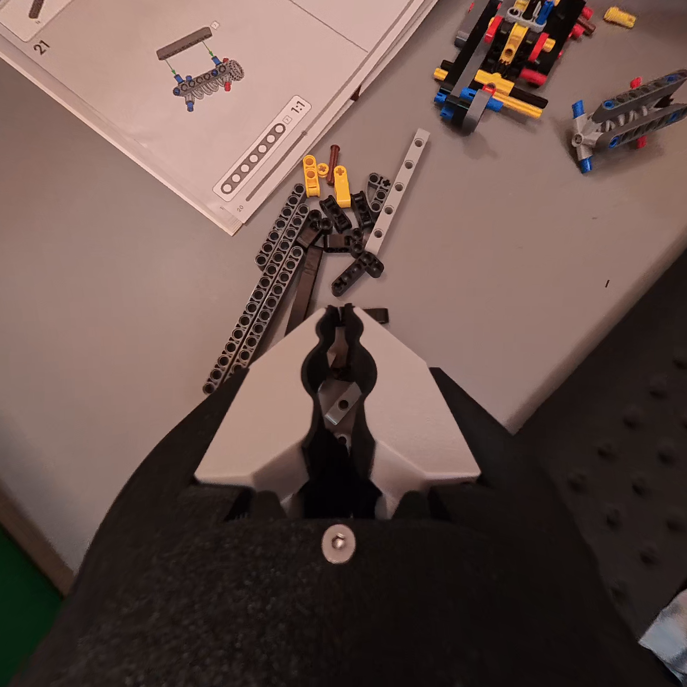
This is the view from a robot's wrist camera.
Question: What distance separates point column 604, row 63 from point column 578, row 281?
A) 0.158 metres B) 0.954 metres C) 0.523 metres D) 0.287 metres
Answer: A

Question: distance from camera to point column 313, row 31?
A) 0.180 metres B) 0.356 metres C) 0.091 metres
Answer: A

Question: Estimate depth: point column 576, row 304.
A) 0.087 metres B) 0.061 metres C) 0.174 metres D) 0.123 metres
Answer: C

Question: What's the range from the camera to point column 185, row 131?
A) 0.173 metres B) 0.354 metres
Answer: A

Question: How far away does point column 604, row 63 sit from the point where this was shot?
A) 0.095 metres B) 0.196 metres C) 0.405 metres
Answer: B

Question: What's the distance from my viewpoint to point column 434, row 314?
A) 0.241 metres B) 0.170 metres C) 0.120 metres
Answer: B

